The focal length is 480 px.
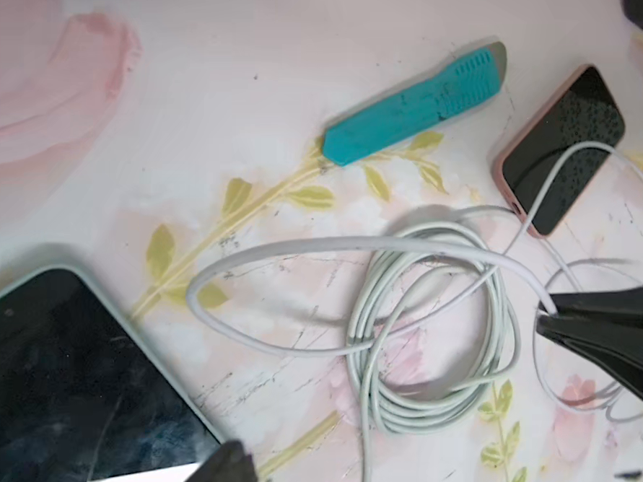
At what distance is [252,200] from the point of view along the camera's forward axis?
0.29 metres

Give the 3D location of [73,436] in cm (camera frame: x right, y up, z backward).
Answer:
(-10.5, -8.1, -26.7)

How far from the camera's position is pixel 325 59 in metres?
0.30

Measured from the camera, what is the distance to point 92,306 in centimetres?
26.5

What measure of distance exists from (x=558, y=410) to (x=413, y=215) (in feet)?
0.68

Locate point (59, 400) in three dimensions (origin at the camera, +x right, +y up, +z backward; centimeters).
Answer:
(-11.1, -6.5, -26.5)

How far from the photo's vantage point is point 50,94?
0.866ft

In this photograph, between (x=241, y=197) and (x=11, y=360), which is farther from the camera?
(x=241, y=197)

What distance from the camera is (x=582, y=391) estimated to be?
392 mm

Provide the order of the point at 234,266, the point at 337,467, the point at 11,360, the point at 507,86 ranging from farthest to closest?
the point at 507,86 → the point at 337,467 → the point at 234,266 → the point at 11,360

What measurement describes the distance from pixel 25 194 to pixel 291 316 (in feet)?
0.45

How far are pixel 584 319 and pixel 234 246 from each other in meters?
0.19

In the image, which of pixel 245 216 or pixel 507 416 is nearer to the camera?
pixel 245 216

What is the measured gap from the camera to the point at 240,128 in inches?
11.44

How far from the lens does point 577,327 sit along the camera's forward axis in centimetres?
19.1

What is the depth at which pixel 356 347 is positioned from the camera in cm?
30.9

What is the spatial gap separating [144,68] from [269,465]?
21.3 cm

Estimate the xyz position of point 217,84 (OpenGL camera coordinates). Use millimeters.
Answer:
(-54, 81, -285)

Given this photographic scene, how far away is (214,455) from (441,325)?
0.27 meters

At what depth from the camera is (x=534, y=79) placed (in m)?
0.36

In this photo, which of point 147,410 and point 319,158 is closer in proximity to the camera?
point 147,410

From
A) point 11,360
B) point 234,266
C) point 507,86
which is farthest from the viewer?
point 507,86

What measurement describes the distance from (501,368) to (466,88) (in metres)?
0.20
